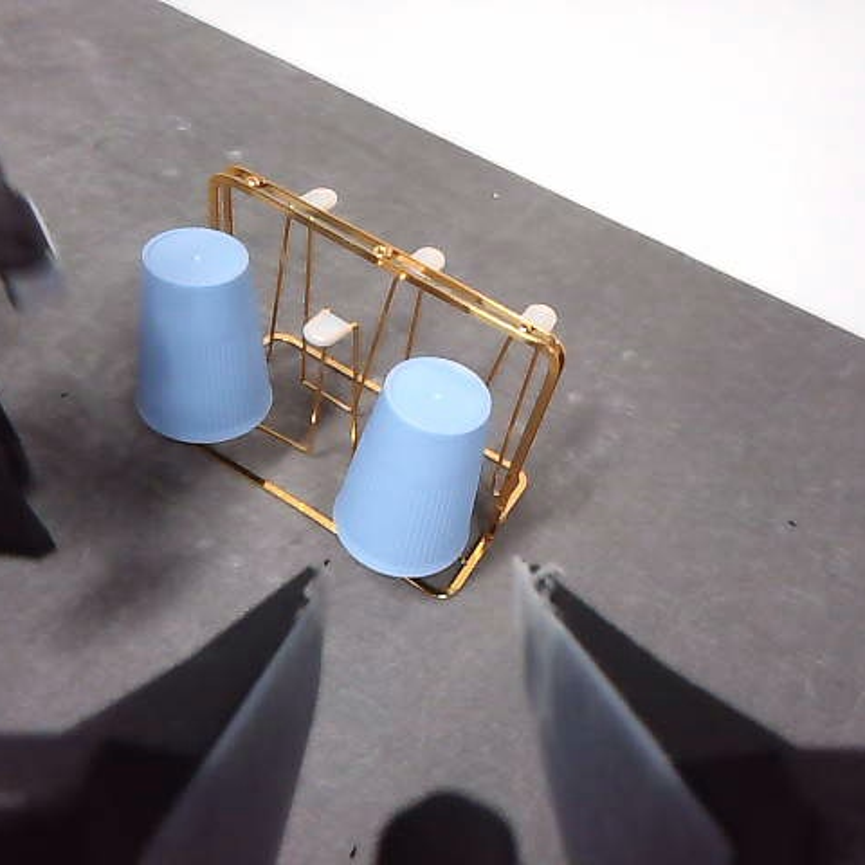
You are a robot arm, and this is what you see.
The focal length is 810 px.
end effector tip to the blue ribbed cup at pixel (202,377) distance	35 cm
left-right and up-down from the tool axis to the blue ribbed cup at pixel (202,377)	left 13 cm; down 6 cm
